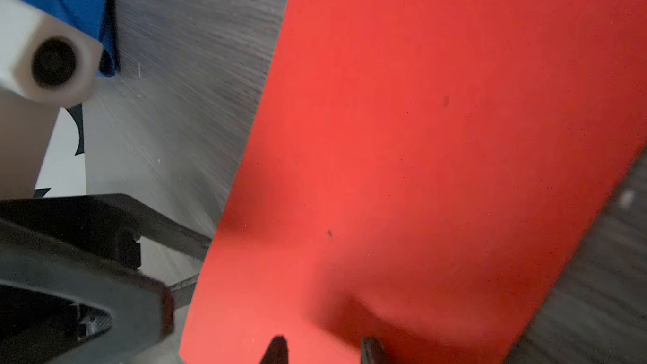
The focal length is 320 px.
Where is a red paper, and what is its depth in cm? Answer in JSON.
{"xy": [501, 25], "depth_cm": 6.3}
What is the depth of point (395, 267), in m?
0.09
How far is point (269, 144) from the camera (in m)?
0.12
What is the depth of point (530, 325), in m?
0.07
